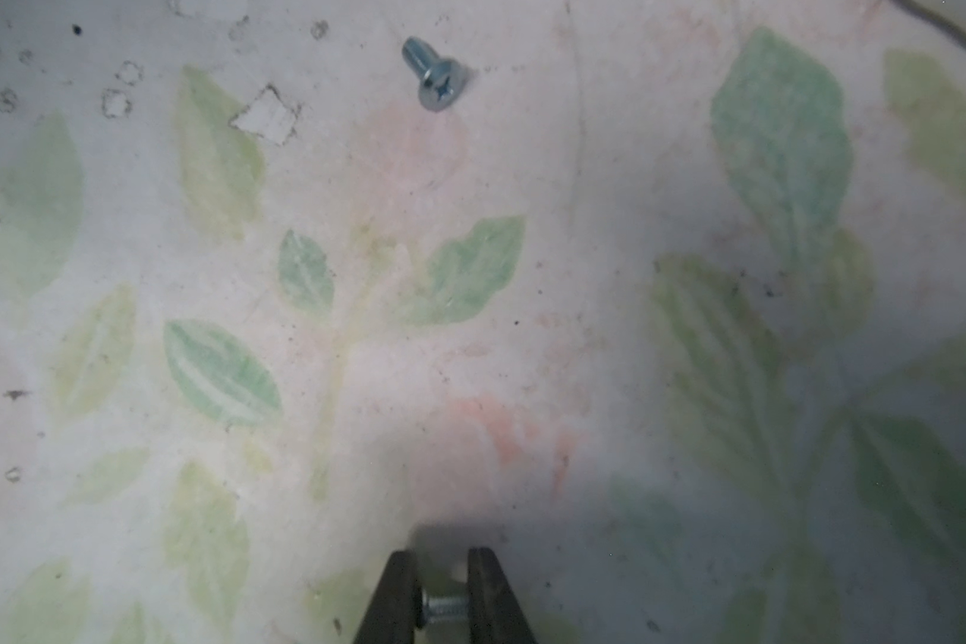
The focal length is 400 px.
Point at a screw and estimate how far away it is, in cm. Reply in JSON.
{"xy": [440, 72], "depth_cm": 9.7}
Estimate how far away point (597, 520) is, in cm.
9.7
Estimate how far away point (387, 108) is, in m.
0.104
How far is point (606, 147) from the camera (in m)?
0.099
